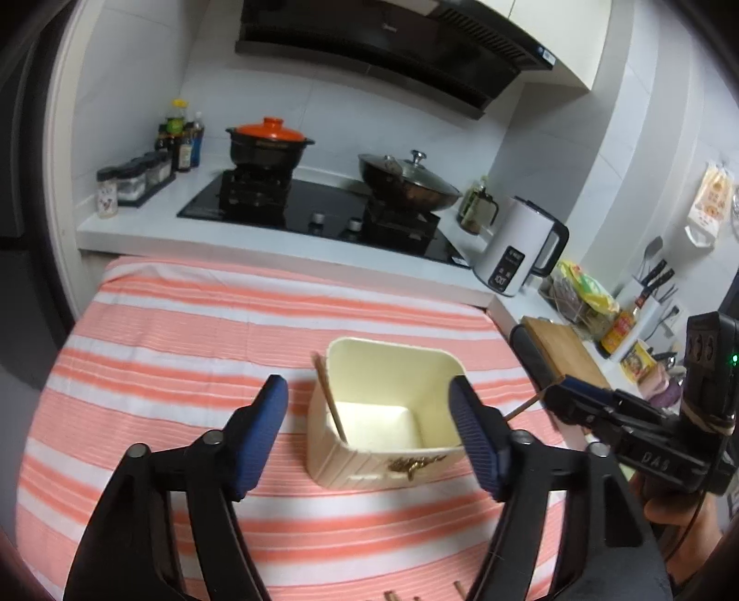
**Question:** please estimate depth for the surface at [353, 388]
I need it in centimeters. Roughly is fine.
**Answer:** approx. 35 centimeters

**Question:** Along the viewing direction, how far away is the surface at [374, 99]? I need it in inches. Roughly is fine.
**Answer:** approx. 32 inches

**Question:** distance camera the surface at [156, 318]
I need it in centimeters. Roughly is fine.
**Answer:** approx. 36 centimeters

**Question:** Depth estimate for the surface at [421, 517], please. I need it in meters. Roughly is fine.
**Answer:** approx. 0.27 meters

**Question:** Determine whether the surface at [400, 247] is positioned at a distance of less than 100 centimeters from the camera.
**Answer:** yes

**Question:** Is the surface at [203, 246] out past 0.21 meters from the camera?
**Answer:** yes

